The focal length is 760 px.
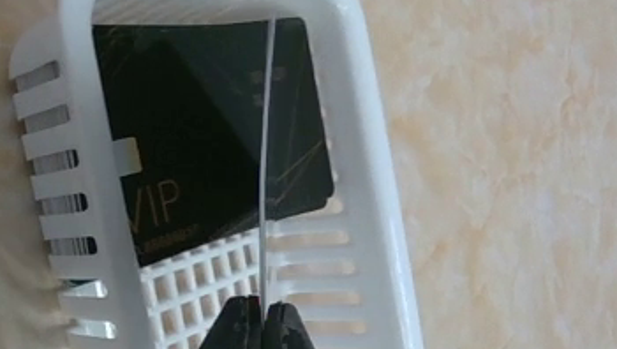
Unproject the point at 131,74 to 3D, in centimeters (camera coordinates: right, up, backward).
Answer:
(-4.2, 2.3, -17.9)

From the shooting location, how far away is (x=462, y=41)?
14.49 inches

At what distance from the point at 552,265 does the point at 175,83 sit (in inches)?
11.97

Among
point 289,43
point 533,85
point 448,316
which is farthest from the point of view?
point 533,85

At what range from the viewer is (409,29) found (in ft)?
1.083

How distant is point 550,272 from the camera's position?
0.428m

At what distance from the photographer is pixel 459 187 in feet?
1.156

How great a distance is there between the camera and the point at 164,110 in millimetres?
186

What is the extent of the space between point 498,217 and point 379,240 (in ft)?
0.564

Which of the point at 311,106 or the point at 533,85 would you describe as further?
the point at 533,85

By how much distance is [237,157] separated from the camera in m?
0.203

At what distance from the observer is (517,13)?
0.420 metres

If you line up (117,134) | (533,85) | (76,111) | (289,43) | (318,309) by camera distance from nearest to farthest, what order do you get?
(76,111) < (117,134) < (289,43) < (318,309) < (533,85)

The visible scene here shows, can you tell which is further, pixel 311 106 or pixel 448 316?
pixel 448 316

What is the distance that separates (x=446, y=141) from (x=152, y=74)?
0.192 meters

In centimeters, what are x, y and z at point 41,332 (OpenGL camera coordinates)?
(-6.5, -3.9, -18.0)

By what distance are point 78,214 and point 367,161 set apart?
92 millimetres

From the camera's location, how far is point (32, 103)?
0.560 ft

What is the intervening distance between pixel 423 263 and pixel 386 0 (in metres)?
0.109

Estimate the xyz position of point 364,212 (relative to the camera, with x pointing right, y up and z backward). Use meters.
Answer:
(0.016, -0.011, -0.226)

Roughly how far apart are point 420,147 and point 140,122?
0.173 m

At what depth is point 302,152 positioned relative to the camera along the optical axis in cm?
22.3

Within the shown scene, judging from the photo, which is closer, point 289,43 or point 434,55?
point 289,43
